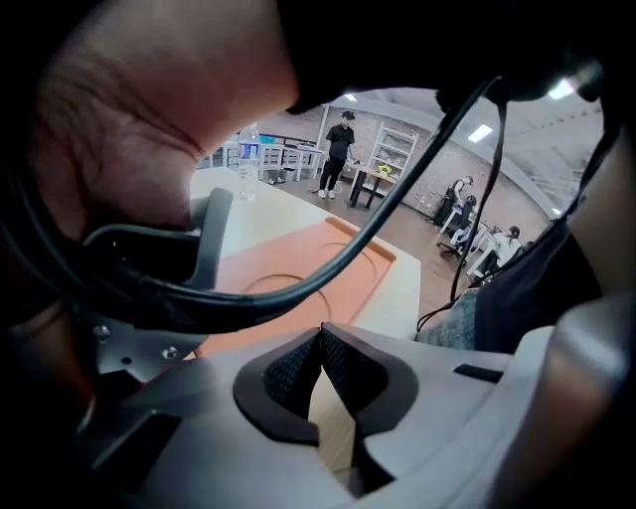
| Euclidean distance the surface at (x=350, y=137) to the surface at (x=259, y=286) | 2.9 m |
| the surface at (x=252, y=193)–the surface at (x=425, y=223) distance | 4.3 m |
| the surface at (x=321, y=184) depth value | 2.8 m |
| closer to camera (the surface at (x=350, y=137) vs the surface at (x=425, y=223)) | the surface at (x=350, y=137) |
